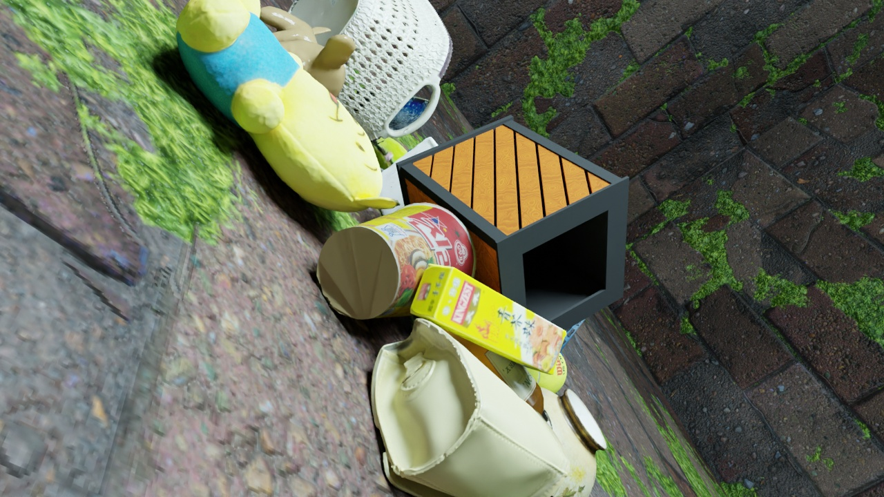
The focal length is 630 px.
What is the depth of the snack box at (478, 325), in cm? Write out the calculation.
Endpoints: (418, 283), (559, 354)
True size ≈ 12.2 cm
Size in the image = √((559 − 418)² + (354 − 283)²) = 158 px
Distance = focal length × true size / size in the image = 630 × 12.2 / 158 = 48.6 cm
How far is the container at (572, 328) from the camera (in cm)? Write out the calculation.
Endpoints: (420, 148), (574, 335)
True size ≈ 39.6 cm
Size in the image = √((574 − 420)² + (335 − 148)²) = 242 px
Distance = focal length × true size / size in the image = 630 × 39.6 / 242 = 103.1 cm
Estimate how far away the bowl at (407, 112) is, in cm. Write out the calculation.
Endpoints: (428, 90), (394, 130)
True size ≈ 8.0 cm
Size in the image = √((428 − 394)² + (130 − 90)²) = 52 px
Distance = focal length × true size / size in the image = 630 × 8.0 / 52 = 96.9 cm
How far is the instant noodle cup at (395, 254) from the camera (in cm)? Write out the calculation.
Endpoints: (321, 290), (469, 234)
True size ≈ 12.6 cm
Size in the image = √((469 − 321)² + (290 − 234)²) = 158 px
Distance = focal length × true size / size in the image = 630 × 12.6 / 158 = 50.2 cm
